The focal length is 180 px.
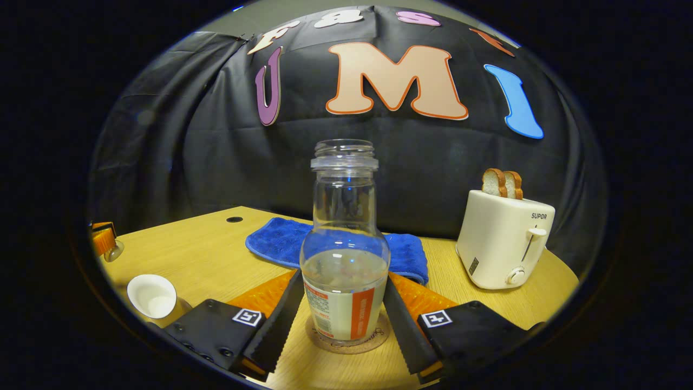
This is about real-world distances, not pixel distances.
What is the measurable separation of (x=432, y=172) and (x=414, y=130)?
0.12m

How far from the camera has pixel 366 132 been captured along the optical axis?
1.323 feet

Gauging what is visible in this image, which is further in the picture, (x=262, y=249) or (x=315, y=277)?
(x=262, y=249)

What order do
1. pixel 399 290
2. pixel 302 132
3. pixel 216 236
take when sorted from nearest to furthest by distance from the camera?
pixel 399 290 < pixel 216 236 < pixel 302 132

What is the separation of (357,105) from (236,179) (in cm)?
59.2

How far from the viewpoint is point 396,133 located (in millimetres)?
379

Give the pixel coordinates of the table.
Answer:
[195, 254]

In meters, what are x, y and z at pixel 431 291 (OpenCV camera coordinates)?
(0.061, 0.076, 0.098)

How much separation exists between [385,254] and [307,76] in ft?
1.92

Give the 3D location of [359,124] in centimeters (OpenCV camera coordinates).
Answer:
(3.0, -21.7, 40.4)

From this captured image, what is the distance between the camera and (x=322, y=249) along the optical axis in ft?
0.33

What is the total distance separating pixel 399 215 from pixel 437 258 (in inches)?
6.35

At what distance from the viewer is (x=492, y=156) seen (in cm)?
30.0

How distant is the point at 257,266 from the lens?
257mm

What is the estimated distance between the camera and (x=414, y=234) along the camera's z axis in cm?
43.8

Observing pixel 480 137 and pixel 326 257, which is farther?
pixel 480 137

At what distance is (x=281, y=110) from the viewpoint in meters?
0.47

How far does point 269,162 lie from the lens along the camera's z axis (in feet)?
1.78
